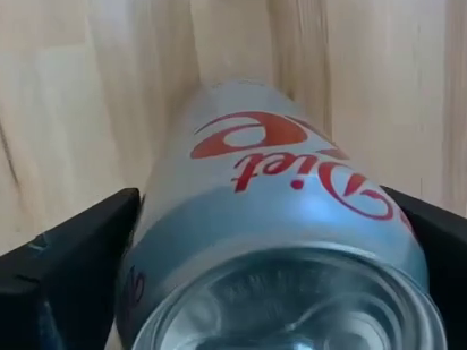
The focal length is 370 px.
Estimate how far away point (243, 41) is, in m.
0.160
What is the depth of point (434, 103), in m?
0.174
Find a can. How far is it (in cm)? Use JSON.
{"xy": [273, 263], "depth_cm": 6.2}
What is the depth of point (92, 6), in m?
0.153
